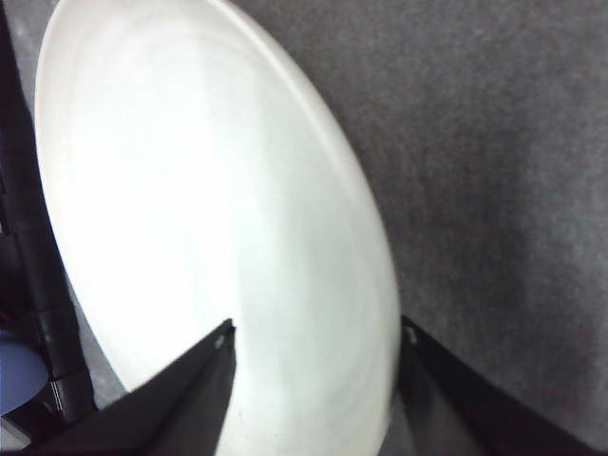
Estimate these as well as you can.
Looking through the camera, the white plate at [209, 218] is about 18.3 centimetres away.
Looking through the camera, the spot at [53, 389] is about 28.7 centimetres away.
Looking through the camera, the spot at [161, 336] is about 22.5 centimetres away.
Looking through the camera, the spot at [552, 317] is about 11.9 centimetres away.
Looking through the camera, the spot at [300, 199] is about 14.4 centimetres away.
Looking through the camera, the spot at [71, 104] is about 20.8 centimetres away.
